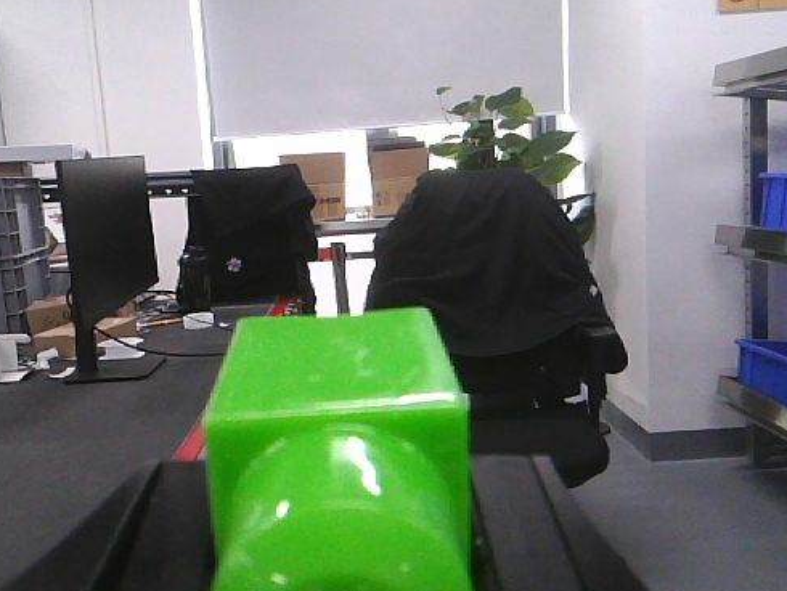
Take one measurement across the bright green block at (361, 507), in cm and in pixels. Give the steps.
True size: about 2.9 cm
Edge pixels: (213, 512), (470, 505)
Size in pixels = sqrt((470 - 213)^2 + (512 - 505)^2) = 257 px
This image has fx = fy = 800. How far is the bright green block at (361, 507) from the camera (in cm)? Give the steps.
Distance = focal length * true size / size in pixels = 800 * 2.9 / 257 = 9.0 cm
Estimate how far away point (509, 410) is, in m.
2.185
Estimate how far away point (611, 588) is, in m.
0.082
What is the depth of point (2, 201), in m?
2.067
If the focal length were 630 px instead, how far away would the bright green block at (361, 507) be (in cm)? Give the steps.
Distance = focal length * true size / size in pixels = 630 * 2.9 / 257 = 7.1 cm
